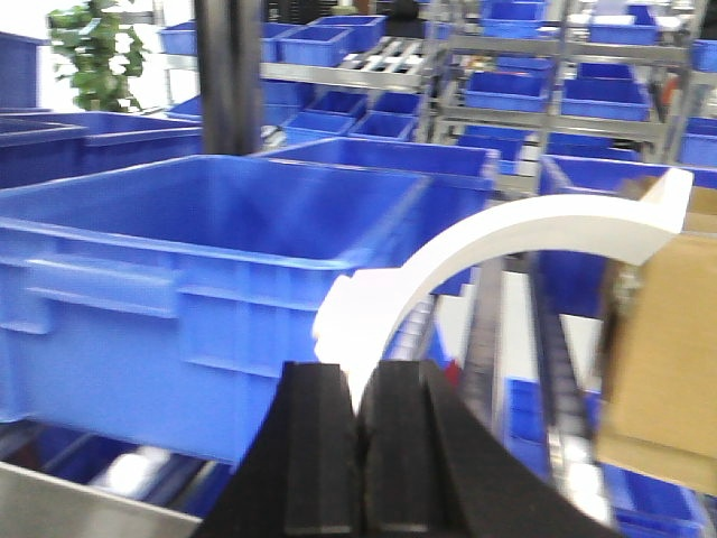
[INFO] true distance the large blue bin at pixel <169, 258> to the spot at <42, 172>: 50.5 cm
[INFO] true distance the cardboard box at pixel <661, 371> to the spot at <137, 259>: 36.1 cm
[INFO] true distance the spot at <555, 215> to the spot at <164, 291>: 25.0 cm
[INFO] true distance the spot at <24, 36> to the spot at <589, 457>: 124.7 cm
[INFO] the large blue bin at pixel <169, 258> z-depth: 35.9 cm
